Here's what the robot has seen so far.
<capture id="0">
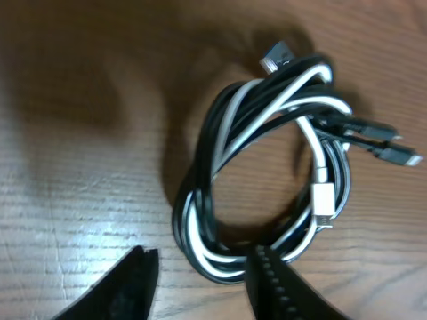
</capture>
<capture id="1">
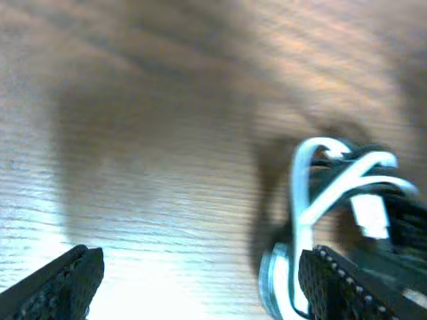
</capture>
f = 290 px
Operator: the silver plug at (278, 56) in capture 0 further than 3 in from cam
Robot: yes
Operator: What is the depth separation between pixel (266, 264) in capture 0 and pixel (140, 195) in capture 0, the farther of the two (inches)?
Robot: 2.4
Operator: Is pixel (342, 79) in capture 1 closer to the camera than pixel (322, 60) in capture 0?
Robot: no
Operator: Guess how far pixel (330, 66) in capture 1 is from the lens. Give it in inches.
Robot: 7.0
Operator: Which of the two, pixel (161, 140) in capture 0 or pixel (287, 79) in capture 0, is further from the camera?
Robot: pixel (161, 140) in capture 0
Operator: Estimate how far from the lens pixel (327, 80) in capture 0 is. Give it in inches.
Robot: 5.3
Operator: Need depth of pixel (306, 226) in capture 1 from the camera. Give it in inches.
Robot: 5.8
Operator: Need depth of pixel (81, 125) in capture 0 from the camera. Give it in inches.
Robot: 4.8
